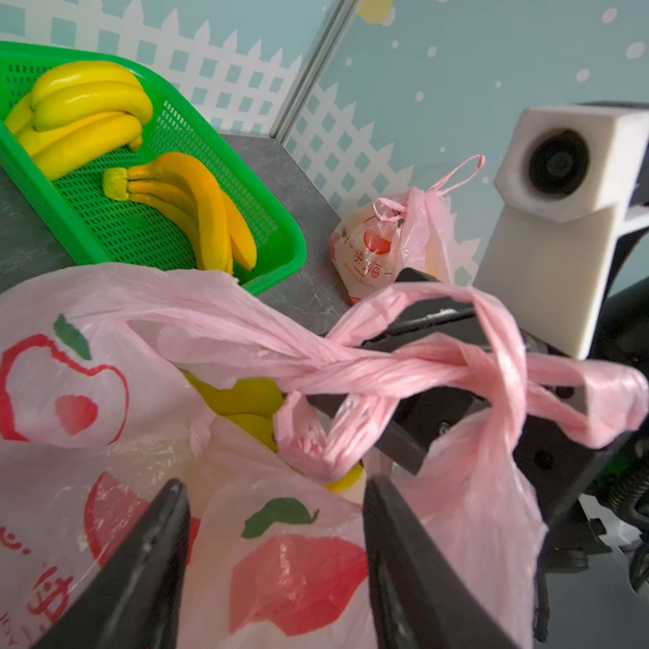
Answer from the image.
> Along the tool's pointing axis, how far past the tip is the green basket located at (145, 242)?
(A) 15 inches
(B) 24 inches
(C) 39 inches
(A)
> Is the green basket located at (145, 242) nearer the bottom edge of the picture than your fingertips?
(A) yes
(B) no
(B)
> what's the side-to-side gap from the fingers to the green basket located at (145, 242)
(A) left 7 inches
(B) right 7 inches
(A)
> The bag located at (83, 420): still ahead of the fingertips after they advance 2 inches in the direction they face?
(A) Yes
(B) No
(B)
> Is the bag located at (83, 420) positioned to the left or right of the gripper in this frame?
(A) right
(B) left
(B)
